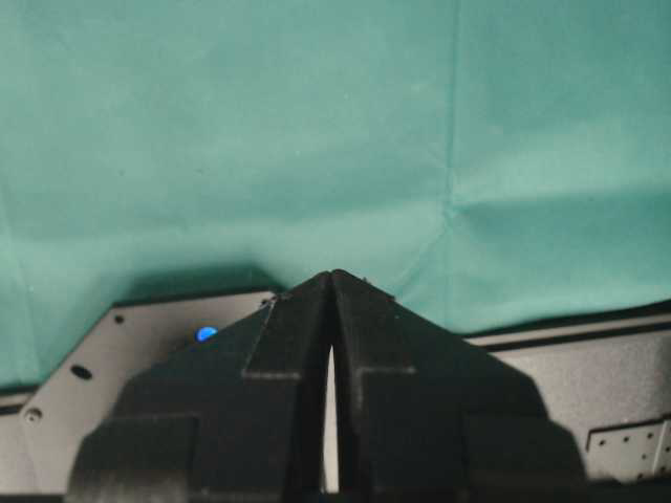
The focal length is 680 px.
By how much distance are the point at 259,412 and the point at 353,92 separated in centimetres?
29.7

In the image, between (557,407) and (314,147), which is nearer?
(314,147)

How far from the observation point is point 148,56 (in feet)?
1.09

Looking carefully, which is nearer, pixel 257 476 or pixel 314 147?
pixel 257 476

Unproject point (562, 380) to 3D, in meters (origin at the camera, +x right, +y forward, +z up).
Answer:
(0.157, 0.464, -0.081)

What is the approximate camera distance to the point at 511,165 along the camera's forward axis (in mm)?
388

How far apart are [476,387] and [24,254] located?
33.9cm

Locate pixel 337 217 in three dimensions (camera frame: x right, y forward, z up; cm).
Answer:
(0.3, 38.5, 2.5)

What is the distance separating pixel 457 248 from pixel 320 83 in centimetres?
12.9

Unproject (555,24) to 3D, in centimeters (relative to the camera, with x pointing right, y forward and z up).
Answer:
(11.7, 35.7, 12.5)

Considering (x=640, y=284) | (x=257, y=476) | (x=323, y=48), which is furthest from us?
(x=640, y=284)

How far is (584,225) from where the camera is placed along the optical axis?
0.41 m

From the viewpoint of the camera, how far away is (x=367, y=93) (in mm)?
358

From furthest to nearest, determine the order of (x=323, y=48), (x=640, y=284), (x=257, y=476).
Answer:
(x=640, y=284) → (x=323, y=48) → (x=257, y=476)

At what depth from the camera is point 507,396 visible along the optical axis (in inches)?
3.27

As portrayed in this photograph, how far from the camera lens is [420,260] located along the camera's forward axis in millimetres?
406

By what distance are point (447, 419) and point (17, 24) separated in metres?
0.32

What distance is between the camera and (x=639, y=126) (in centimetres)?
39.0

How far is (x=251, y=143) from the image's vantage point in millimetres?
360

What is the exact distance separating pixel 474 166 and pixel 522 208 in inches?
1.66

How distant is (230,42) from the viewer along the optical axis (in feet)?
1.10

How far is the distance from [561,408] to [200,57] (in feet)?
1.09
